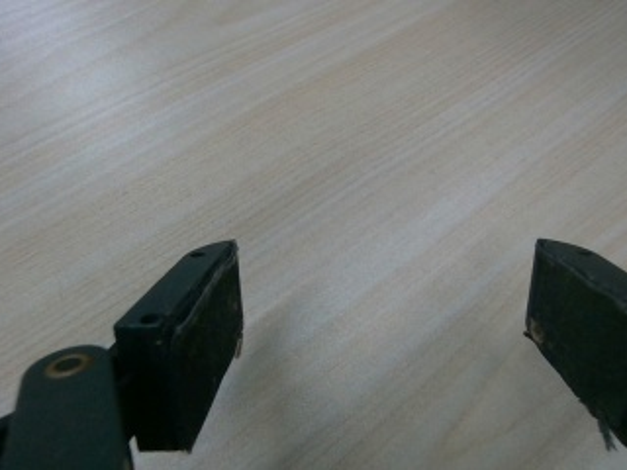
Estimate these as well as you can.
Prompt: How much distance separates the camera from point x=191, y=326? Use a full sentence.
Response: The distance between the lens and point x=191, y=326 is 7.0 centimetres.

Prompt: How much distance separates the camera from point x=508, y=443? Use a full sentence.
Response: The distance between the lens and point x=508, y=443 is 9.8 centimetres.

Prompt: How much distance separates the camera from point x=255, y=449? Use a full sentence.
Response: The distance between the lens and point x=255, y=449 is 10.2 centimetres.

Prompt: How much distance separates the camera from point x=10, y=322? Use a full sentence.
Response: The distance between the lens and point x=10, y=322 is 11.9 centimetres.

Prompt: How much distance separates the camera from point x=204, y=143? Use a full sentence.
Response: The distance between the lens and point x=204, y=143 is 14.9 centimetres.

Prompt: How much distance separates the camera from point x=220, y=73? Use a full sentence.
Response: The distance between the lens and point x=220, y=73 is 16.6 centimetres.

